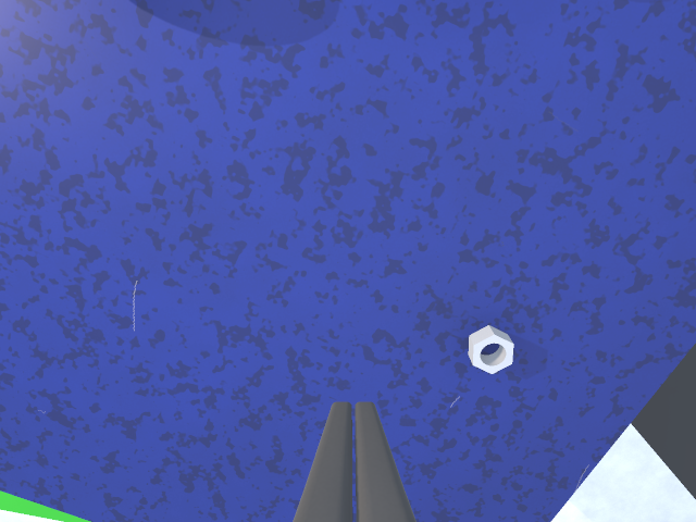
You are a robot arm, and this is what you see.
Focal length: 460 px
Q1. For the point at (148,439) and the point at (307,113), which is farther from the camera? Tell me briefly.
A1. I'd go with the point at (148,439).

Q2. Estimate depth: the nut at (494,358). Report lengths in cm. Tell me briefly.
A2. Close to 19.1 centimeters.

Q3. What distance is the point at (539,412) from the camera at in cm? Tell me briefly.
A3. Close to 20.4 centimeters.

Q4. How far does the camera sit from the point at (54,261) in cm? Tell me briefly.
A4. Estimated at 18.5 centimeters.

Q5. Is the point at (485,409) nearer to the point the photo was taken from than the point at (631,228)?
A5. No

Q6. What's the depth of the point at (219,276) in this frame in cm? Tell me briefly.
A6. Somewhere near 18.6 centimeters.

